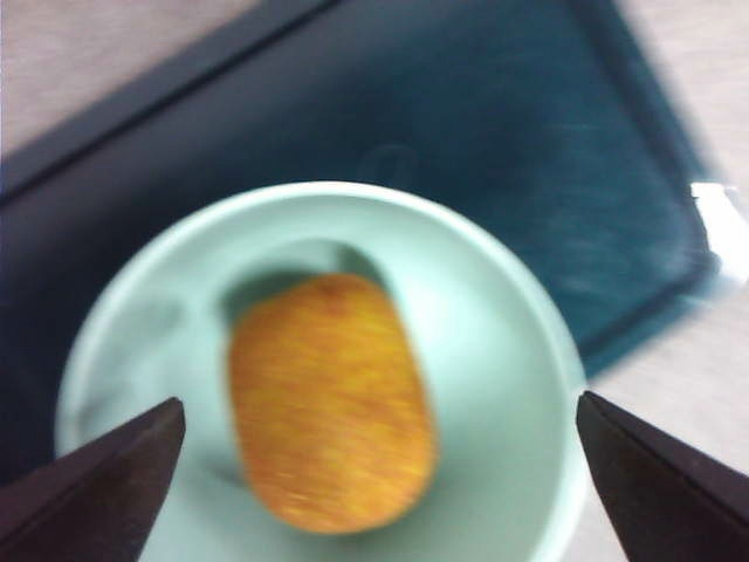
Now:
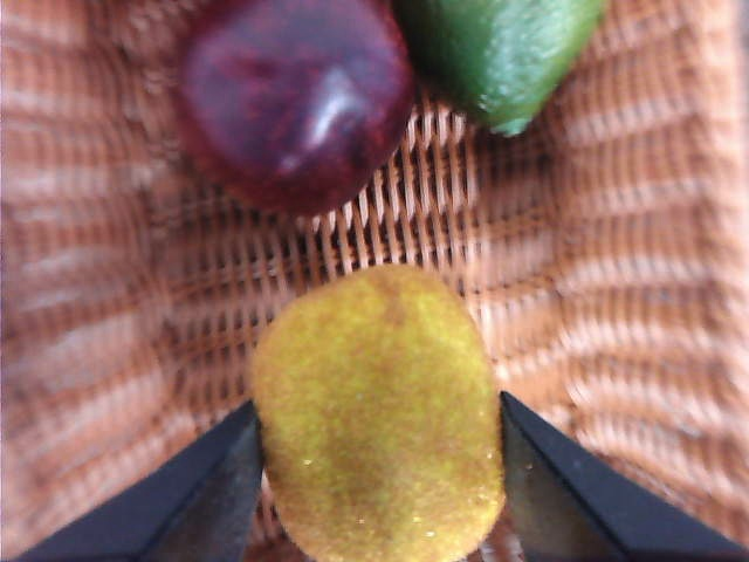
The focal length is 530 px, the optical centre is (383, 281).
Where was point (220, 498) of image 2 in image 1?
on the gripper
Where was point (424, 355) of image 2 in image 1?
moved
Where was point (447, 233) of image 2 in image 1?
out of view
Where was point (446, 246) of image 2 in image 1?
out of view
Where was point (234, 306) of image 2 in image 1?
out of view
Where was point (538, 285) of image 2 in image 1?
out of view
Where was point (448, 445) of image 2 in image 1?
moved
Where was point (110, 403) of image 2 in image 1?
out of view
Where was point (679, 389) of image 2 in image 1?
out of view
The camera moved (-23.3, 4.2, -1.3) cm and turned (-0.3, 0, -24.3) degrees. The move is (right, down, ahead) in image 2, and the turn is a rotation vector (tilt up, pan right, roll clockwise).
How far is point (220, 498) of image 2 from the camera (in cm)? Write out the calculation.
Match in image 1: it moves with the camera, so can't triangulate
Depth by eye: about 9.2 cm
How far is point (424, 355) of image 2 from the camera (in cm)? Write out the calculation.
Match in image 1: it moved, so can't triangulate
Depth by eye: about 10.4 cm
